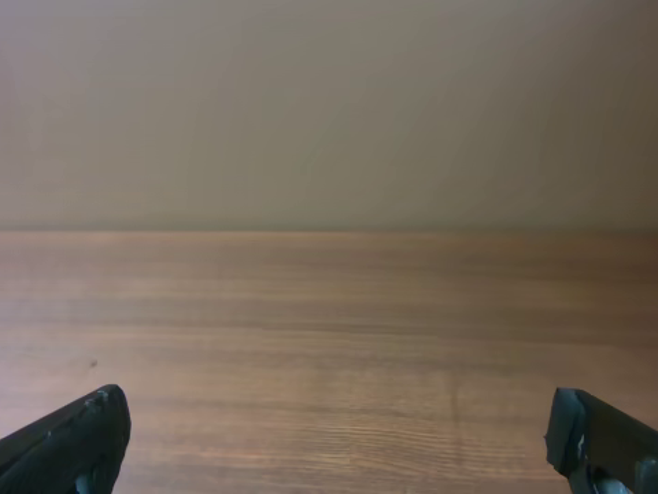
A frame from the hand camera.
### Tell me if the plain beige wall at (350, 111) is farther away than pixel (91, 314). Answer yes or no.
yes

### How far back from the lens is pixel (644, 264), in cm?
I'd estimate 51.6 cm.

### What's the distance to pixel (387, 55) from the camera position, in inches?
Somewhere near 21.4 in.

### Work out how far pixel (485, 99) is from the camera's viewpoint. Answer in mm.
555 mm.

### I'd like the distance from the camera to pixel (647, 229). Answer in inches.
Maybe 23.7 in.

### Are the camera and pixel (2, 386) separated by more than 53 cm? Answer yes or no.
no

